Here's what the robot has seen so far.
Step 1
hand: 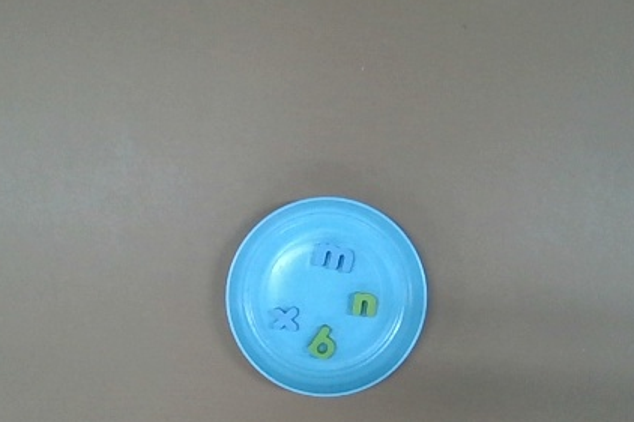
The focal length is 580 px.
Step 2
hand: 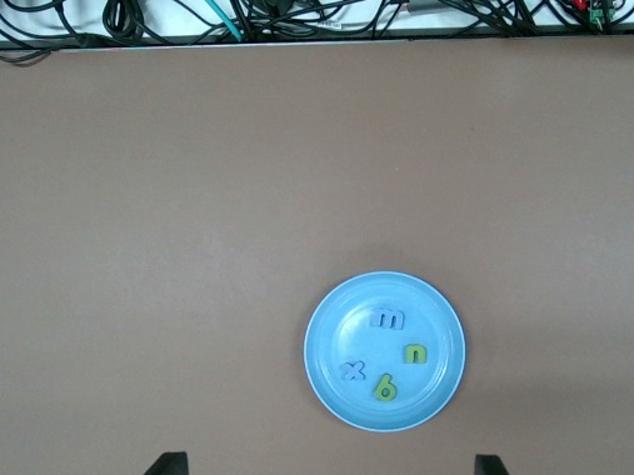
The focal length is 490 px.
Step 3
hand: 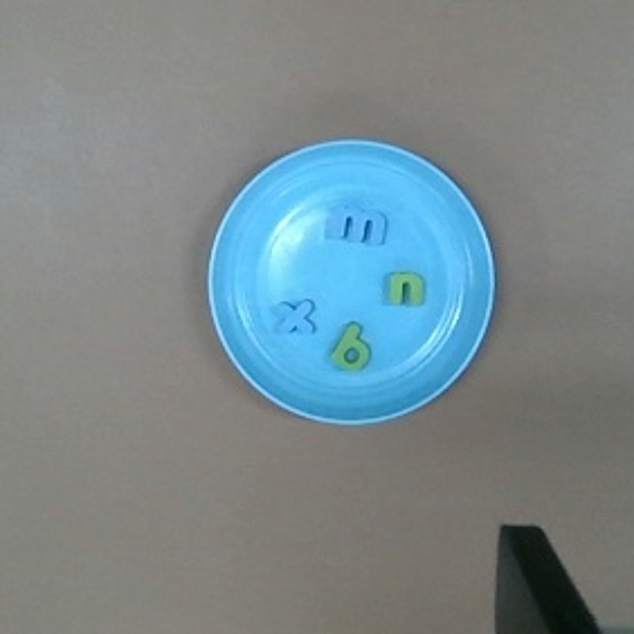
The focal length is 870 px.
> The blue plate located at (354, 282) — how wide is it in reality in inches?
The blue plate located at (354, 282) has a width of 7.9 inches.
